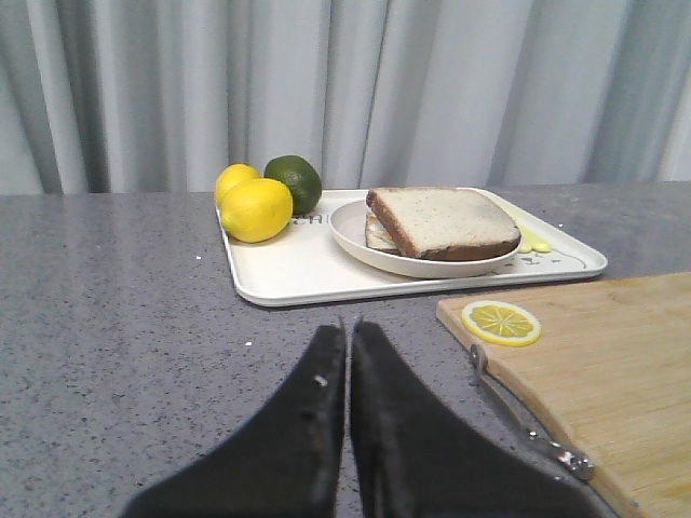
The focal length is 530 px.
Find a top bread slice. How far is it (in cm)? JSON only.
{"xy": [435, 223], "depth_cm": 50.0}
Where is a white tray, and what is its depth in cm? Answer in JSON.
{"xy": [298, 267], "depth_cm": 49.9}
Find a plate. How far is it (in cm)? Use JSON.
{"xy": [347, 221], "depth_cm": 61.1}
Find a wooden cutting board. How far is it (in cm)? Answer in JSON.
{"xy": [603, 378], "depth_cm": 35.2}
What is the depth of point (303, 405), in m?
0.082
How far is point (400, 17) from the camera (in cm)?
68.3
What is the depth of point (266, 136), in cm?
71.0
